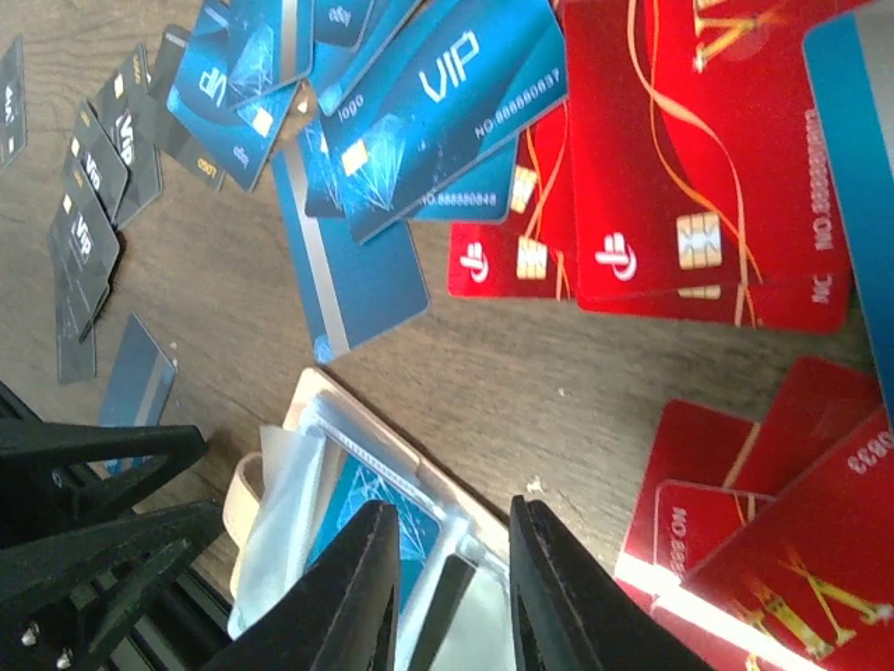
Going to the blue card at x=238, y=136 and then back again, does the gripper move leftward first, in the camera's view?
yes

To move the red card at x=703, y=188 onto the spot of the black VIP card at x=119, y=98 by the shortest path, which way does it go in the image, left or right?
left

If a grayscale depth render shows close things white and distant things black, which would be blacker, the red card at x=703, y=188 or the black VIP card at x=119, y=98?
the black VIP card

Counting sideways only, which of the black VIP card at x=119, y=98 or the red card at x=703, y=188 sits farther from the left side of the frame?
the red card

